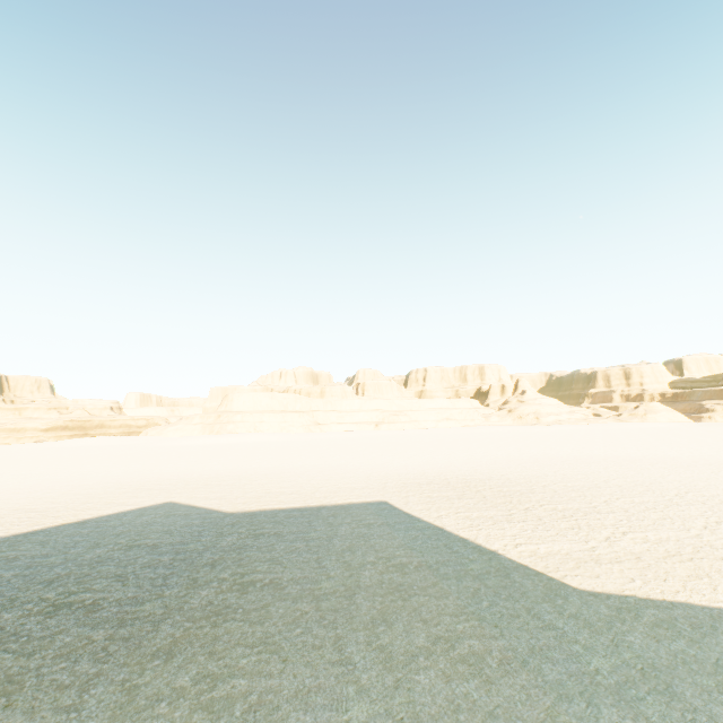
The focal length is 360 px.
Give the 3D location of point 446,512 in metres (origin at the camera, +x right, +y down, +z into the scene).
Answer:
(3.33, 5.88, 14.09)

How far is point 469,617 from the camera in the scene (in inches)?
267

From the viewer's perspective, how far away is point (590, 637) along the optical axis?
19.9 feet

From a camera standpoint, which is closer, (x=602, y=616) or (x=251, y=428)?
(x=602, y=616)

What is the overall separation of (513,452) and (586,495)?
18.9 meters

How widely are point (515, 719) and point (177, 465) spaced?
32.4 metres

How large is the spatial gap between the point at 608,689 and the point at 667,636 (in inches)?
81.4

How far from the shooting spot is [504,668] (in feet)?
17.7

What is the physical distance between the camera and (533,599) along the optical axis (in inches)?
290

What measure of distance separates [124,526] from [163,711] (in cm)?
1059

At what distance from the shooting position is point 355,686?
5.13m

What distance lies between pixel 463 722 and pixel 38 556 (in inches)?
487

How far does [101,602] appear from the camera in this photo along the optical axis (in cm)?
773

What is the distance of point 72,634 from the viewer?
6.59 metres

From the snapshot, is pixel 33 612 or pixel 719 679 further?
pixel 33 612

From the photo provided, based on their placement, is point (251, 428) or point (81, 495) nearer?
point (81, 495)

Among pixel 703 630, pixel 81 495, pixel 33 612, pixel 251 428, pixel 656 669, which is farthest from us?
pixel 251 428

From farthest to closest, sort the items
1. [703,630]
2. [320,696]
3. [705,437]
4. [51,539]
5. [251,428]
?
[251,428]
[705,437]
[51,539]
[703,630]
[320,696]

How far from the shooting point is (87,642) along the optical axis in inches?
250

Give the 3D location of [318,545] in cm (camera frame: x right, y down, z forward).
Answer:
(-131, 551, 1086)

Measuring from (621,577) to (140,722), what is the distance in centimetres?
944

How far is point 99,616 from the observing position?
7.19 metres

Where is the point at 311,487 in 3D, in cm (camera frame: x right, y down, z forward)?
(-277, 693, 1989)
